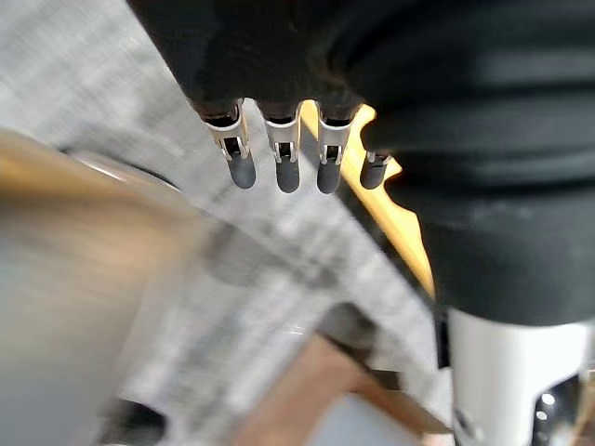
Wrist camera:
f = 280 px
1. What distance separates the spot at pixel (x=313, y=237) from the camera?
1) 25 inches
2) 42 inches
1
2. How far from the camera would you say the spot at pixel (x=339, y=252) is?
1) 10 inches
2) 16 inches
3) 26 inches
3
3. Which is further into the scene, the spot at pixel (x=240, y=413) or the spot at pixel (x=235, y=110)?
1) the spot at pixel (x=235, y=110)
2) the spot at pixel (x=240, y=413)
2
